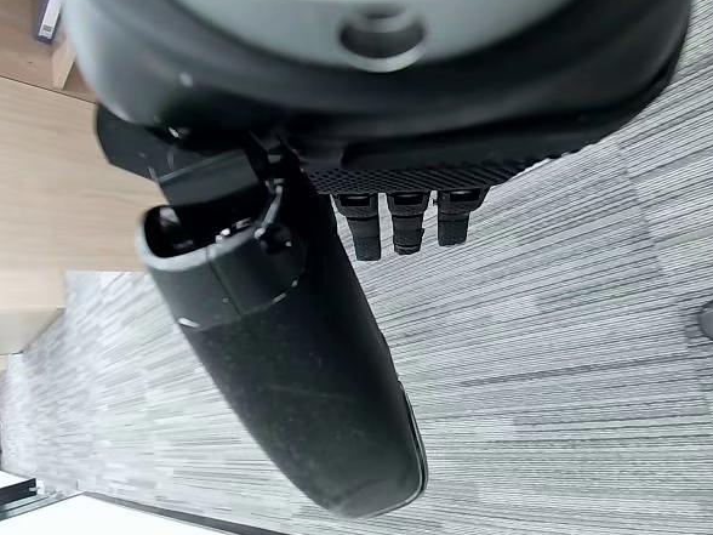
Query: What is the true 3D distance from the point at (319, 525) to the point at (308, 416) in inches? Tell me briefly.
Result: Straight line: 42.2 inches.
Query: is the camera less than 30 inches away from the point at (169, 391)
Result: no
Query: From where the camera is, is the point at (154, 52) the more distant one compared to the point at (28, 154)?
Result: no
